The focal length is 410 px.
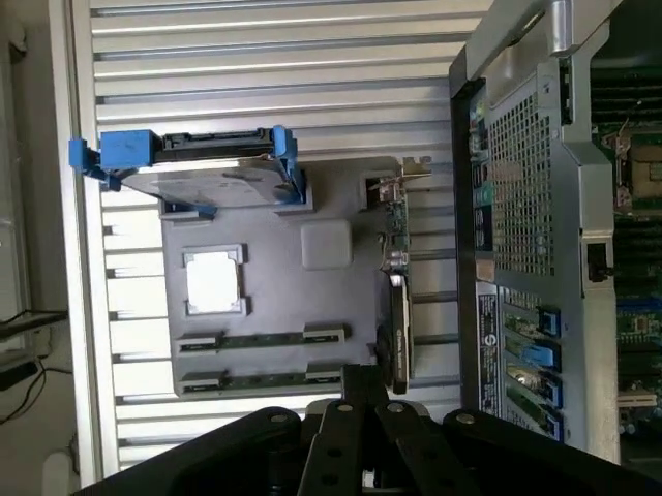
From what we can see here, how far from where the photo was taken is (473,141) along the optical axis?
0.344 meters

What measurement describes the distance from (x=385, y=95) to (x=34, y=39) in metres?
1.365

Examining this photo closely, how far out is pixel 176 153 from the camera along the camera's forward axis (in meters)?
0.219

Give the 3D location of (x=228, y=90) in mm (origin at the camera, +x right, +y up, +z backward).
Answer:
(-95, 151, -377)

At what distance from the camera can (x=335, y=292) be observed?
367mm

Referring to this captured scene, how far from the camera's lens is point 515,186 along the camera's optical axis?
10.89 inches

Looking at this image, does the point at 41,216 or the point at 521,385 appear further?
the point at 41,216

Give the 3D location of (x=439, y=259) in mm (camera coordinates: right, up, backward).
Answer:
(100, -7, -374)

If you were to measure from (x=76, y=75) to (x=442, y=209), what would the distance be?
367 mm

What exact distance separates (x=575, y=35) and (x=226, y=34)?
29.5 cm

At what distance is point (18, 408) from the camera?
125.1cm

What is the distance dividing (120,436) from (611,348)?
0.400 meters

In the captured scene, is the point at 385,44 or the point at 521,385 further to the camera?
the point at 385,44

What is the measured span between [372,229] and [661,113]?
272 mm

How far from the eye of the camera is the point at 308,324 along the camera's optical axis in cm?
36.7

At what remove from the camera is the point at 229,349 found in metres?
0.364

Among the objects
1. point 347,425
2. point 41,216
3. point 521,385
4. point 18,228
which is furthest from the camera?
point 41,216

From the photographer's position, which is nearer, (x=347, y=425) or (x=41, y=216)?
(x=347, y=425)

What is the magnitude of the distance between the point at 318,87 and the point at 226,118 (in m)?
0.090

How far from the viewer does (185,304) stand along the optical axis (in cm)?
35.7

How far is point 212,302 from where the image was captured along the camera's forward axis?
354 millimetres

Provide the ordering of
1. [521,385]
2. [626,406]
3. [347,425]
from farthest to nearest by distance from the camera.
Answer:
[626,406] → [521,385] → [347,425]

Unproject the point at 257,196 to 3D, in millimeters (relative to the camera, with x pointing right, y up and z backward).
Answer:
(-57, 44, -317)
